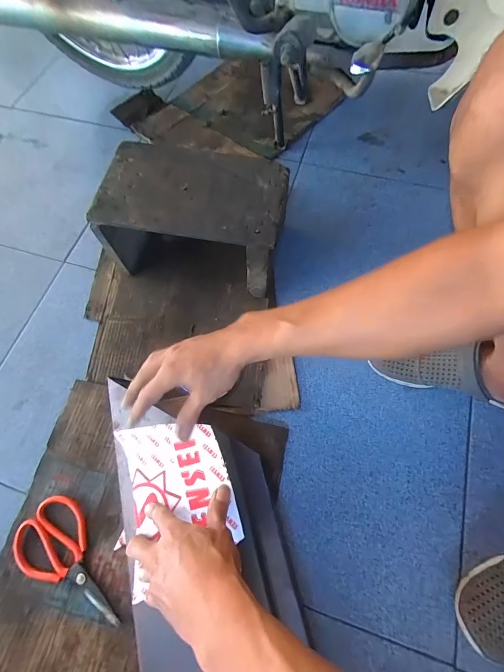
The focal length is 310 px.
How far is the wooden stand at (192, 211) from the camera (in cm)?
54.9
